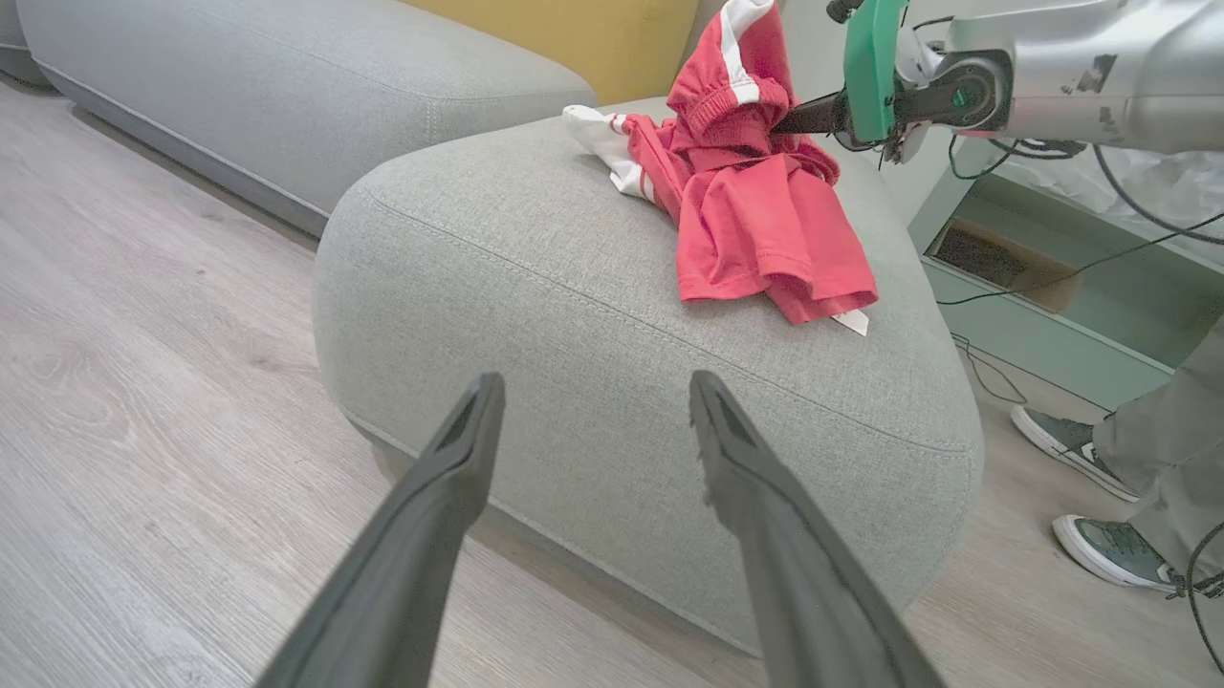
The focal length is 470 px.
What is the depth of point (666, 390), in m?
0.309
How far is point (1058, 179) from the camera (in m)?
1.072
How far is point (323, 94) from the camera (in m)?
0.647
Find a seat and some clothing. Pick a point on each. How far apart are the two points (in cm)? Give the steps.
Seat: at (593, 288), depth ≈ 32.7 cm
Clothing: at (755, 221), depth ≈ 30.9 cm
Gap across the image ≈ 11.6 cm
Depth gap = 32.7 - 30.9 = 1.8 cm
Distance = sqrt(gap across the image^2 + depth gap^2) = sqrt(11.6^2 + 1.8^2) = 11.7 cm
